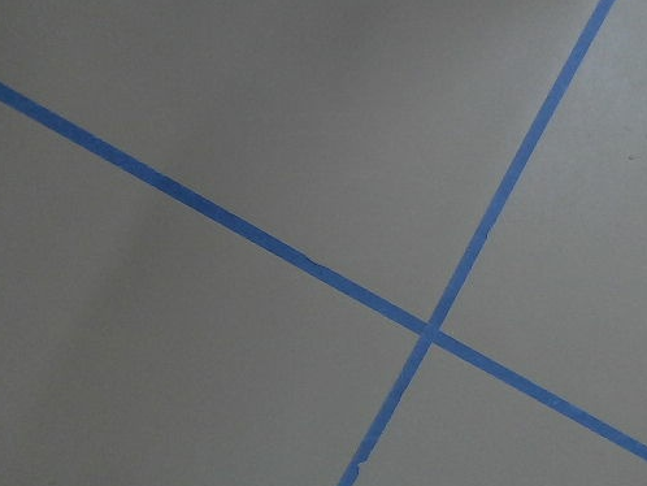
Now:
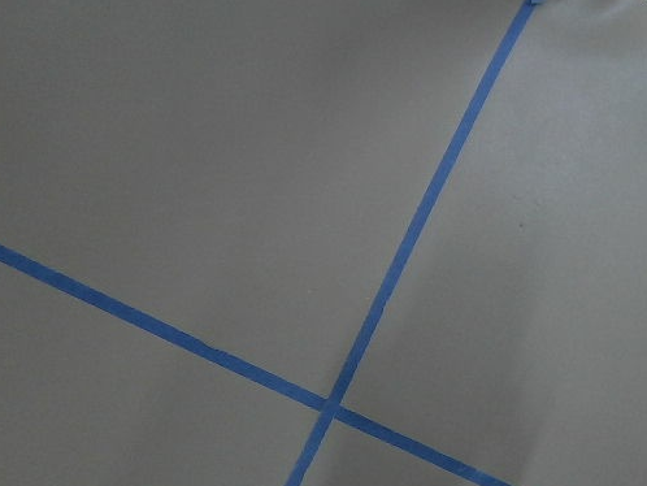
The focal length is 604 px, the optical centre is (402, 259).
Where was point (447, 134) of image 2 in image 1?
[561, 57]
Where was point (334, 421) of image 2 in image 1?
[433, 346]
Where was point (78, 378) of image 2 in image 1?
[182, 285]
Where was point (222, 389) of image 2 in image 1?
[324, 305]
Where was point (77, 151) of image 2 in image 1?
[186, 51]
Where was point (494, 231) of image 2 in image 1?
[603, 163]
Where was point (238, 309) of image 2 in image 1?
[342, 226]
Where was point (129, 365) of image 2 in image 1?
[233, 275]
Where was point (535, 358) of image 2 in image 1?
[636, 295]
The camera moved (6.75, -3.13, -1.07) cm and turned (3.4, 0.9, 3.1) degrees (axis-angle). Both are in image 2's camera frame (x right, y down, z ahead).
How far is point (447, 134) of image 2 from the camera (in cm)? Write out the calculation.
In image 1: (561, 57)
Lens distortion: small
With the camera's turn undone = (561, 57) rotated by (-3.4, -0.9, -3.1) degrees = (538, 89)
Shift in x = 538 − 447 = 91 px
Pixels from centre = 538 − 402 = 136 px
Depth = (focal length × move right − pixels from centre × move ahead) / shift = (604 × 6.75 − 136 × (-1.07)) / 91 = (4077 − (-145.52)) / 91 = 4222.52 / 91 = 46.4 cm
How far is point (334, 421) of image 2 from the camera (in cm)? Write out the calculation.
In image 1: (433, 346)
Lens distortion: small
With the camera's turn undone = (433, 346) rotated by (-3.4, -0.9, -3.1) degrees = (429, 381)
Shift in x = 429 − 334 = 95 px
Pixels from centre = 429 − 402 = 27 px
Depth = (focal length × move right − pixels from centre × move ahead) / shift = (604 × 6.75 − 27 × (-1.07)) / 95 = (4077 − (-28.89)) / 95 = 4105.89 / 95 = 43.2 cm
